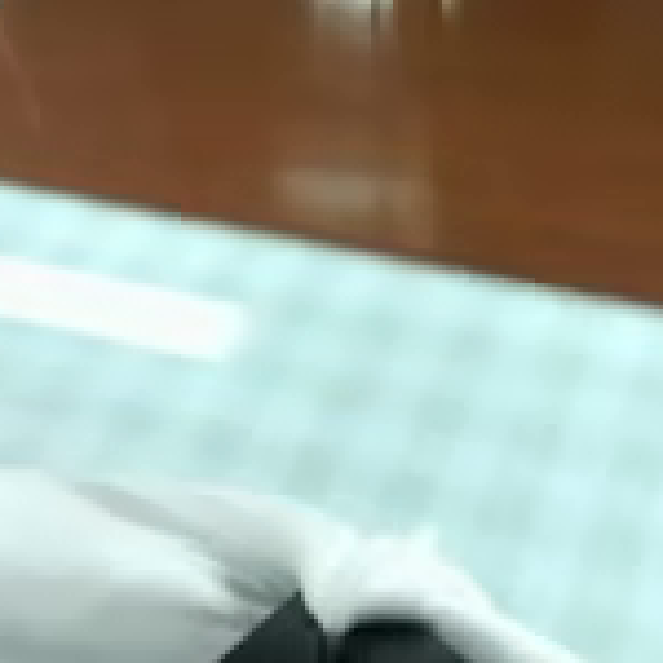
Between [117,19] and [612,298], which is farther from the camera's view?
[117,19]

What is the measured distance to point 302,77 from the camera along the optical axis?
1.15 metres

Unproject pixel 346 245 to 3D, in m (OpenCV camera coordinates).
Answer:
(0.015, -0.081, 0.966)

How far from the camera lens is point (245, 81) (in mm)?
1151

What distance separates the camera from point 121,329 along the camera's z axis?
0.92 m

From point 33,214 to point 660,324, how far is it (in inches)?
24.18

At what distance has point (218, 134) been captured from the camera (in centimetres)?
109.4

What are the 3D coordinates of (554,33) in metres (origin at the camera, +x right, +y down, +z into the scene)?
(0.250, -0.333, 1.164)

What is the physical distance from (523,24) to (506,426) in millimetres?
572

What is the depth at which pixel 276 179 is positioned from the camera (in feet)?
3.41

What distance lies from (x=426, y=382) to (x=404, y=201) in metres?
0.23

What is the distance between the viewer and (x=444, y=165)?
3.380 ft

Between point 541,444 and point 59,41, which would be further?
point 59,41

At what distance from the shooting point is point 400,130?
107.5 cm

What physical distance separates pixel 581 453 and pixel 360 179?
1.268 feet

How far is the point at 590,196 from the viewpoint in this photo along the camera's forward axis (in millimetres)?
978

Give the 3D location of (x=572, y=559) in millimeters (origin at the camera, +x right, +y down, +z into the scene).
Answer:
(173, 164, 719)

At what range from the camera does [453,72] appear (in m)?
1.13

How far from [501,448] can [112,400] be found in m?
0.33

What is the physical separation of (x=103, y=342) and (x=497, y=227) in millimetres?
380
